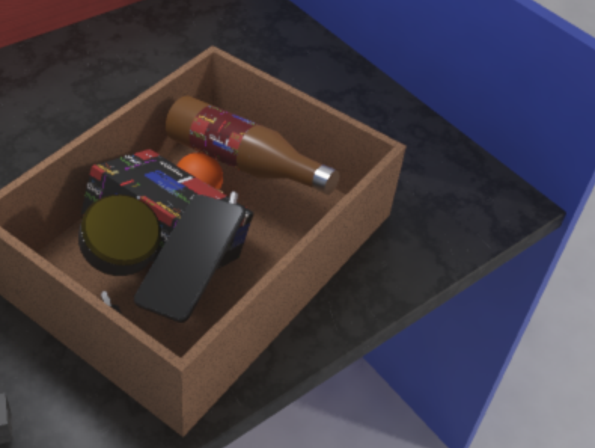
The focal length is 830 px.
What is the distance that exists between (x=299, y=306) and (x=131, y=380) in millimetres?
211

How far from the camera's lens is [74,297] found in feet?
2.668

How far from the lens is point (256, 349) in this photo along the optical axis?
903 mm

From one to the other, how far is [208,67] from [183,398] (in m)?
0.479

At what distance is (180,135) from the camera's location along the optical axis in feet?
3.357

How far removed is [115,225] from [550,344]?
1201 millimetres

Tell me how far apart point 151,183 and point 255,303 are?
0.718 feet

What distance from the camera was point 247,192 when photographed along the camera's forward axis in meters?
1.080

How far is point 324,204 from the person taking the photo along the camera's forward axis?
107.8cm

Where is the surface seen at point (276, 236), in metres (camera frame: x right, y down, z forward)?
(-0.026, 0.015, 1.034)

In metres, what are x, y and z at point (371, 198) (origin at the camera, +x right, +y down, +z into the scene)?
(0.086, -0.030, 0.978)

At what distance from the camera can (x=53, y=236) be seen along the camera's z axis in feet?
3.260

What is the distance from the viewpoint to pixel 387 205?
1.053 meters

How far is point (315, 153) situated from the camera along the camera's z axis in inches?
42.54

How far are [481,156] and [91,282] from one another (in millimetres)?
563

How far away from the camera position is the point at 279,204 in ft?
3.513

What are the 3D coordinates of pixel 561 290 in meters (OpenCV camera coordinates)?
(0.589, 0.147, 1.900)
